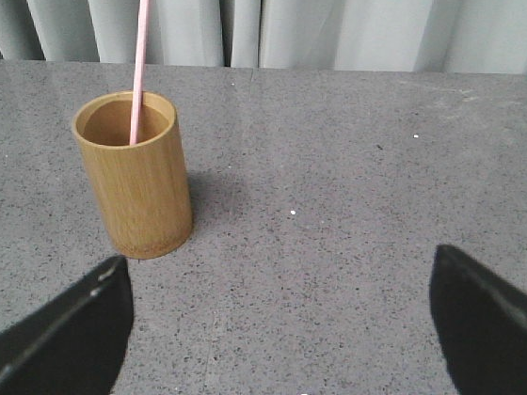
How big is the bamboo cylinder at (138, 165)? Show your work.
Actual size ≈ 14.7 cm
Endpoints: (115, 93), (166, 253)
Apparent size = √((166 - 115)² + (253 - 93)²) = 168 px
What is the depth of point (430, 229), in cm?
45.6
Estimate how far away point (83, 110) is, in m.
0.375
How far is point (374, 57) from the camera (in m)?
0.714
